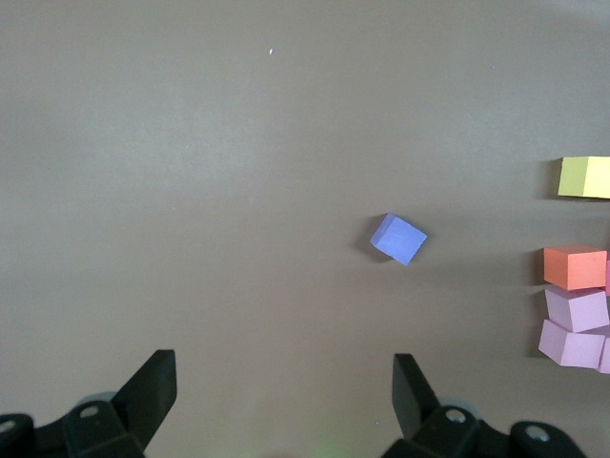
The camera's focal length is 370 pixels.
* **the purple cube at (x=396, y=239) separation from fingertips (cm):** 44.8
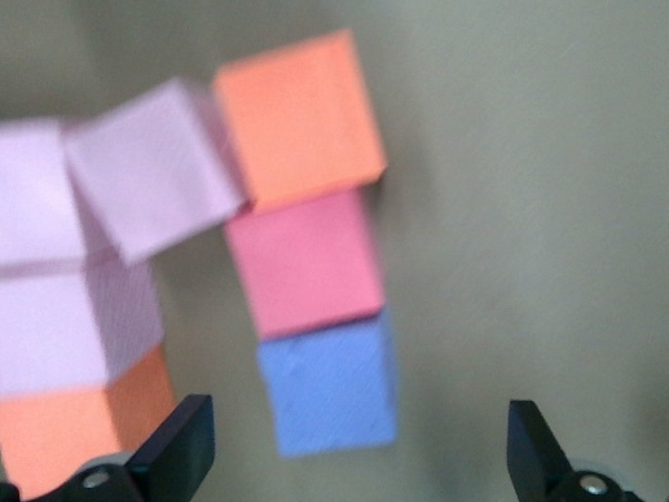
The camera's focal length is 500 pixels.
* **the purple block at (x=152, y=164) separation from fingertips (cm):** 14.4
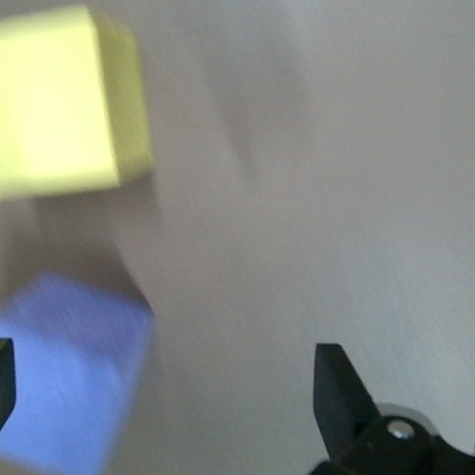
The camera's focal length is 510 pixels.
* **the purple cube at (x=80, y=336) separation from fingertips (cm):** 8.0
